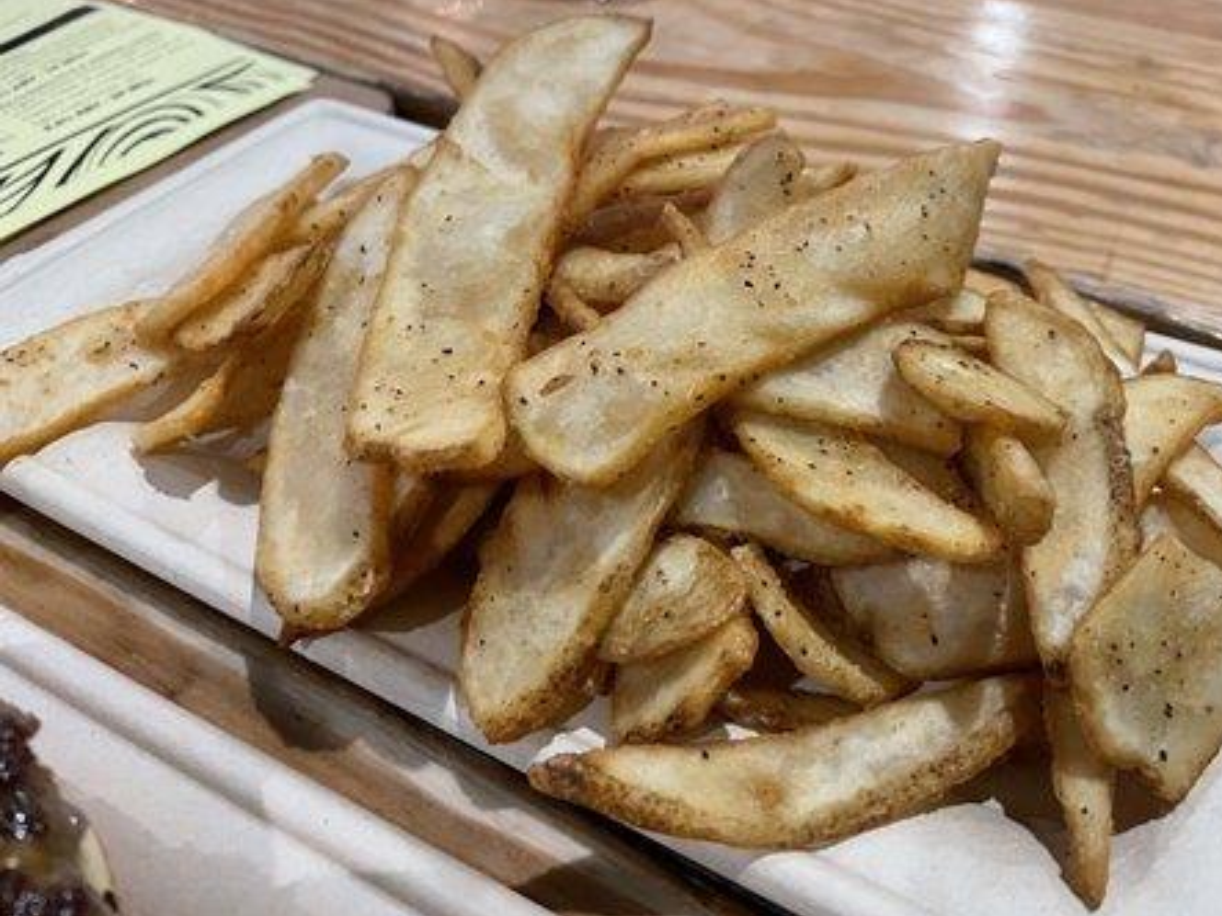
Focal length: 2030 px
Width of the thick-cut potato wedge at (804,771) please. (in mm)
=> 20 millimetres.
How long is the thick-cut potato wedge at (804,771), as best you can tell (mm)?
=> 90 millimetres.
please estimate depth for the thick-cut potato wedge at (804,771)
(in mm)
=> 372 millimetres.
